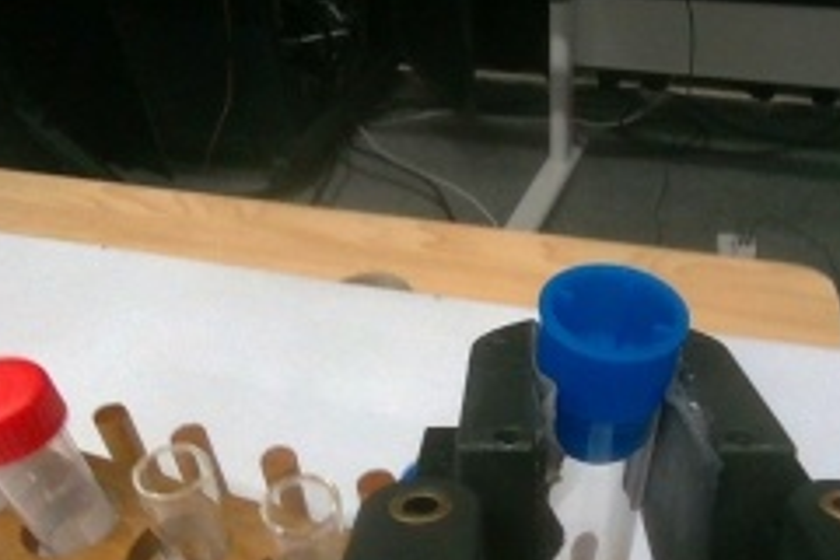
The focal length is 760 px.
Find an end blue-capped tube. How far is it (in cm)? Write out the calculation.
Location: (614, 313)
Endpoints: (612, 267), (612, 460)
Size in the image = 460 - 267 = 193 px
True size ≈ 2.2 cm
Distance = focal length × true size / size in the image = 760 × 2.2 / 193 = 8.7 cm
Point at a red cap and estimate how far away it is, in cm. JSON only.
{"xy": [1, 407], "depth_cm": 14.1}
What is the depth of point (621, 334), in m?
0.088
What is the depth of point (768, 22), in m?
1.482
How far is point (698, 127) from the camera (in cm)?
193.6
